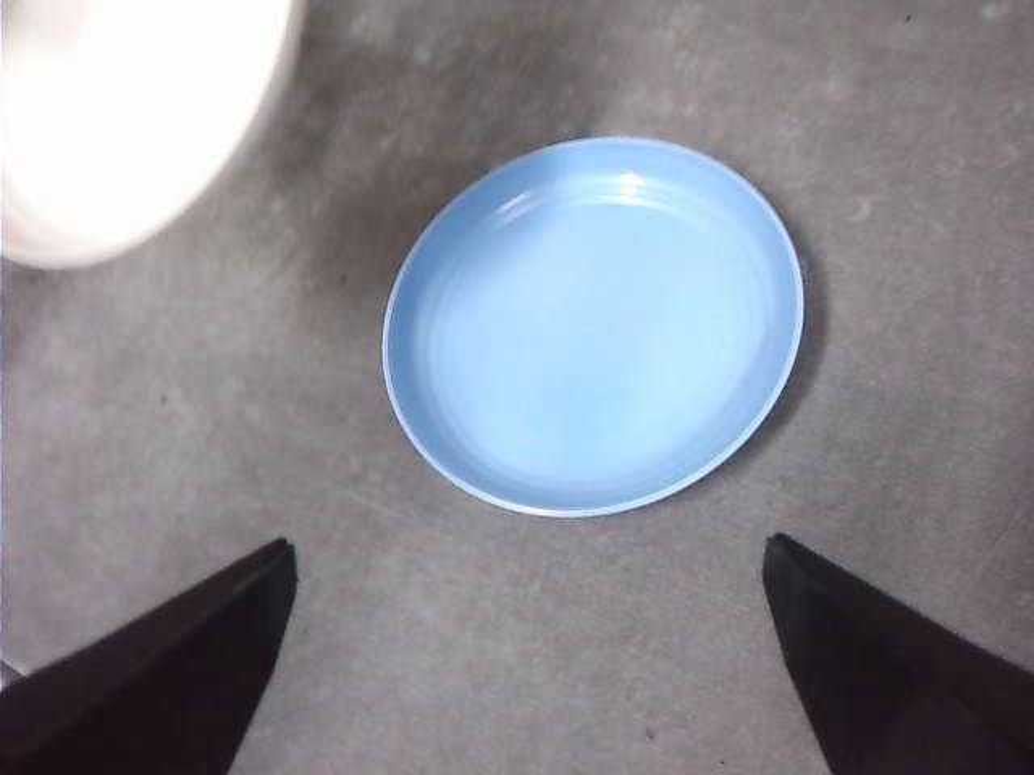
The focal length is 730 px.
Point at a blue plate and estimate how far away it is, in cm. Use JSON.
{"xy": [595, 323], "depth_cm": 36.2}
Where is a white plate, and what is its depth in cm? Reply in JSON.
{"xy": [131, 112], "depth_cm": 30.6}
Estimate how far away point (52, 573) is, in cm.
38.7
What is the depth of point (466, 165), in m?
0.431
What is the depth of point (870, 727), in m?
0.091
